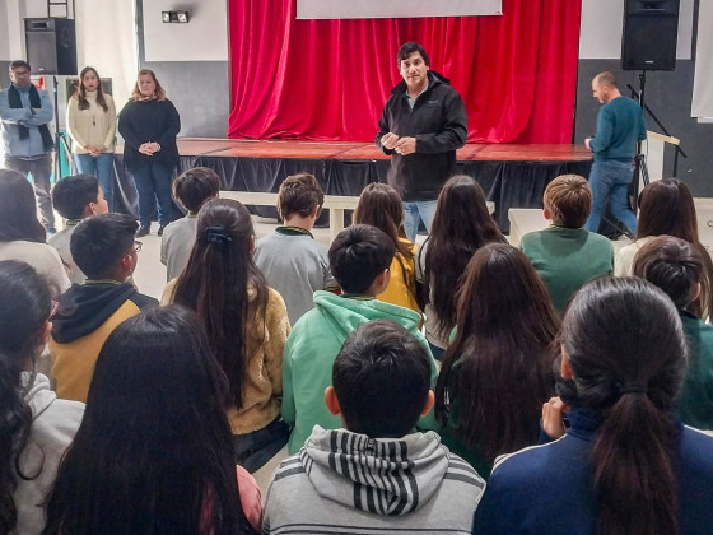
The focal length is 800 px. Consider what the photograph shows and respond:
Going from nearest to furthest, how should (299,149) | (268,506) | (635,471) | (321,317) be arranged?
1. (635,471)
2. (268,506)
3. (321,317)
4. (299,149)

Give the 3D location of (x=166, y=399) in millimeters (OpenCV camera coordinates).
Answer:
(-261, 181, 1105)

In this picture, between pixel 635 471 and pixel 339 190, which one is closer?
pixel 635 471

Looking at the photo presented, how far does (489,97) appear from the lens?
8.03m

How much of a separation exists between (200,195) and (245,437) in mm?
1383

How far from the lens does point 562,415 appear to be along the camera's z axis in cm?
118

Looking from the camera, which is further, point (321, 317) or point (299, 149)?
point (299, 149)

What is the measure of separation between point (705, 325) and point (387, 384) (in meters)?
0.90

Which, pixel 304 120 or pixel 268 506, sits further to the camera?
pixel 304 120

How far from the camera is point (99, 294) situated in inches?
74.4

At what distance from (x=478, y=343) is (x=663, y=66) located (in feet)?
18.8

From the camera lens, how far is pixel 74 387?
73.1 inches

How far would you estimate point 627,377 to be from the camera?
99cm

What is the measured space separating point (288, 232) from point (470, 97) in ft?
19.2

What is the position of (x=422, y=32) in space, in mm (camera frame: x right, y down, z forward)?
(666, -2383, 8121)

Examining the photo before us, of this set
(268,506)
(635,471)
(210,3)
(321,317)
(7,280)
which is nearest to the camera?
(635,471)

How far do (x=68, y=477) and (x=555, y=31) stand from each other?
7.41 meters

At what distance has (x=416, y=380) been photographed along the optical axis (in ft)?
3.83

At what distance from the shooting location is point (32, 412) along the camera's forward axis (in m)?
1.27

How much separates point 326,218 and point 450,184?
425 cm

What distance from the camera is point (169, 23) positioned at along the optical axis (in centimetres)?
864

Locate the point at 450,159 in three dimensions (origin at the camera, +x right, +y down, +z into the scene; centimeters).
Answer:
(49, -56, 417)

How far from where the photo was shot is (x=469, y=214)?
2.55m
